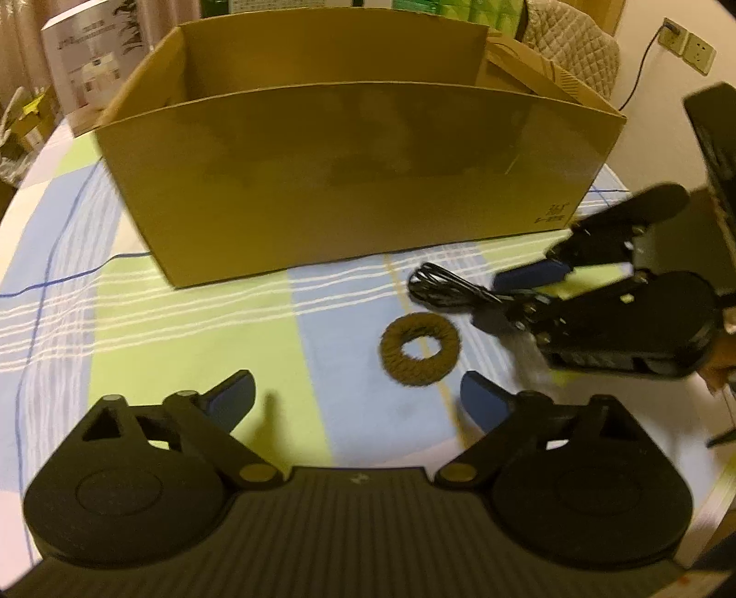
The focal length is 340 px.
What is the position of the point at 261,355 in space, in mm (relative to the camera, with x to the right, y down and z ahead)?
(-57, 34, 189)

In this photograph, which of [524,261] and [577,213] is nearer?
[524,261]

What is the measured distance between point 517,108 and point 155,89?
0.219m

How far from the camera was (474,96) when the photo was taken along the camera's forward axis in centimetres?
13.9

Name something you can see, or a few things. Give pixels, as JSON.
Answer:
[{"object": "brown fuzzy ring", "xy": [420, 347]}]

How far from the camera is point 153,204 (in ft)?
0.469

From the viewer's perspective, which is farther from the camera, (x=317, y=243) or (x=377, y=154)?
(x=317, y=243)

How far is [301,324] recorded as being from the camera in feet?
0.667

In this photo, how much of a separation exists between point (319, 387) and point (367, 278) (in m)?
0.079

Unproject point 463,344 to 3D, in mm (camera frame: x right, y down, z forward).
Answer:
(63, 31, 206)

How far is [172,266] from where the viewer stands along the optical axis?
184 millimetres

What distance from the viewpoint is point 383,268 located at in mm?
232

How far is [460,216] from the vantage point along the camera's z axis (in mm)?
221

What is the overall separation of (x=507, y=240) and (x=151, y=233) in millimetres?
252

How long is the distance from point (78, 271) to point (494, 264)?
325 millimetres

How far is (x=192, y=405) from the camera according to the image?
88 millimetres

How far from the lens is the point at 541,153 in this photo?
18.3 centimetres
